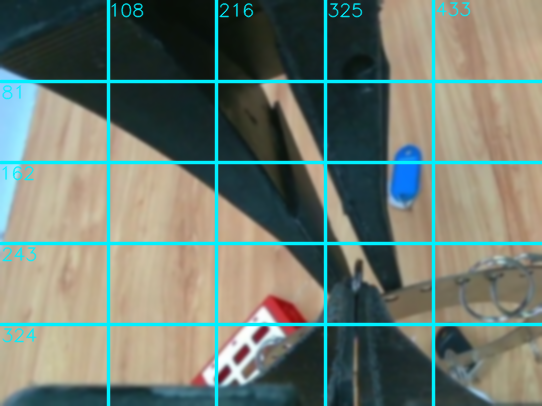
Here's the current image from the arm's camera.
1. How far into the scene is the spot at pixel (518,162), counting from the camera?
0.338 m.
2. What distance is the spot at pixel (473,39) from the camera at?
0.402 m.
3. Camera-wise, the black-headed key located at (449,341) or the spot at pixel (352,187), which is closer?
The spot at pixel (352,187).
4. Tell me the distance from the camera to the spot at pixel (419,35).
0.439 m.
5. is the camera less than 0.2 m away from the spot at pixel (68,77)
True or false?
True.
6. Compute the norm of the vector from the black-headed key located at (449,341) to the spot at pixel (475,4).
0.285 m.
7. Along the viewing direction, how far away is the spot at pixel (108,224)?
0.609 m.
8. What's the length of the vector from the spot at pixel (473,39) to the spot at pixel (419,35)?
0.052 m.
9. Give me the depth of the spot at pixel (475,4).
0.415 m.
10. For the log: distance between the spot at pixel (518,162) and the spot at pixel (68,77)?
0.323 m.
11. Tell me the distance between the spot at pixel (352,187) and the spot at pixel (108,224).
0.524 m.
